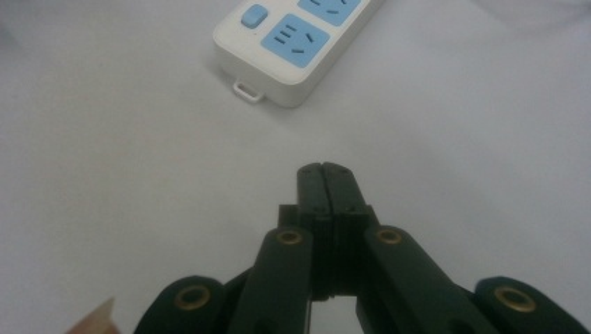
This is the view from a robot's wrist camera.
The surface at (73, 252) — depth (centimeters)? 17.0 centimeters.
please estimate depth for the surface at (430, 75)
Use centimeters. 22.9 centimeters.
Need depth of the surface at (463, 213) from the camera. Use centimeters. 19.2 centimeters.
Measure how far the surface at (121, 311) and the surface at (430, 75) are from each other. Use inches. 10.0 inches.
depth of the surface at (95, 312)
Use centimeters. 16.0 centimeters.
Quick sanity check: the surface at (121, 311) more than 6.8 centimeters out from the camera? Yes.
